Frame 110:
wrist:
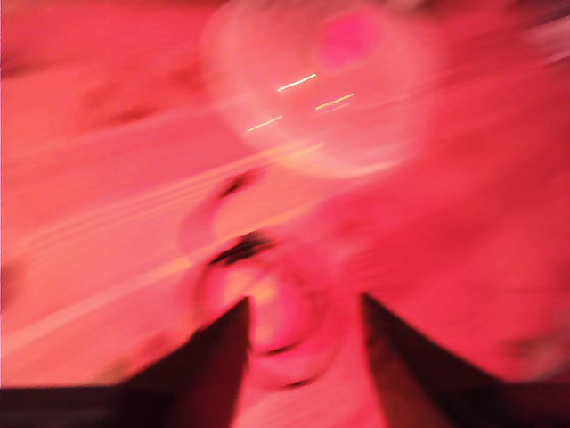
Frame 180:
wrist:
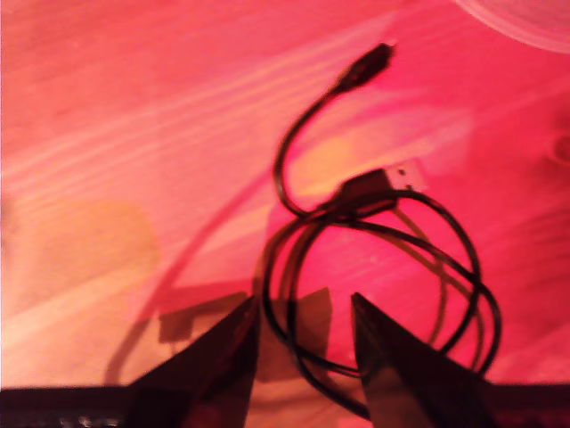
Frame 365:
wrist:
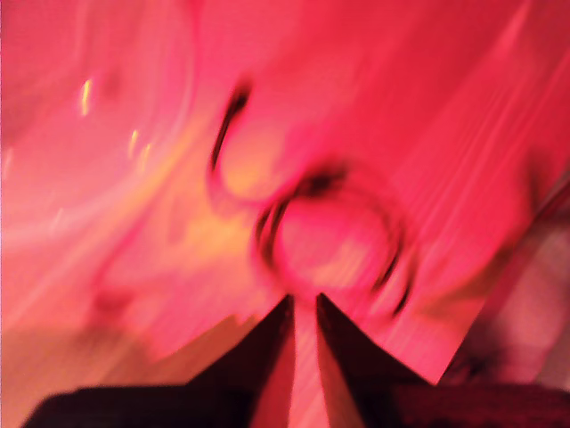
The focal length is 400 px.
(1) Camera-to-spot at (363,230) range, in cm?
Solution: 22 cm
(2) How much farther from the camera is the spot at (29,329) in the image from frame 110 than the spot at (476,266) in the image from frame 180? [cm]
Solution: 5 cm
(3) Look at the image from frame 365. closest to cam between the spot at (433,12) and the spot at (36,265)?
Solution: the spot at (36,265)
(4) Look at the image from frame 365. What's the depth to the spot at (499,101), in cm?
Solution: 26 cm
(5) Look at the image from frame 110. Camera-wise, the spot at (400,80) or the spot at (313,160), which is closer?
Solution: the spot at (313,160)
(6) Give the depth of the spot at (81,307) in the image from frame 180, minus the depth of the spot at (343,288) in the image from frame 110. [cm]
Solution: -13 cm
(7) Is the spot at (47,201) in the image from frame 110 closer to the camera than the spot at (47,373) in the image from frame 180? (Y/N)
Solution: N
